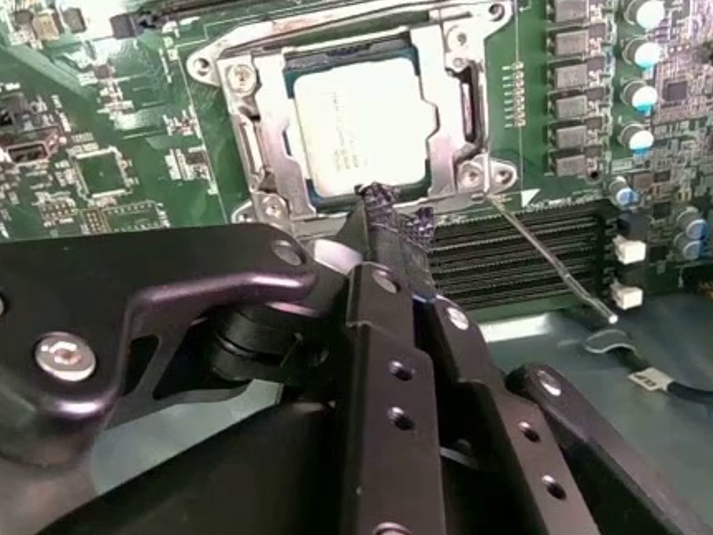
- Of the surface at (182, 28) and the surface at (210, 466), which sits deeper in the scene?
- The surface at (182, 28)
- Of the surface at (245, 474) and the surface at (62, 9), which sits deeper in the scene?
- The surface at (62, 9)
- Of the surface at (703, 388) and the surface at (559, 307), which sits deeper in the scene?
- The surface at (559, 307)
- Need depth of the surface at (310, 206) from the camera.
- 23.0 centimetres
- In three-dimensional space, how far apart are the surface at (210, 466) and the surface at (62, 9)?
- 18.0 centimetres
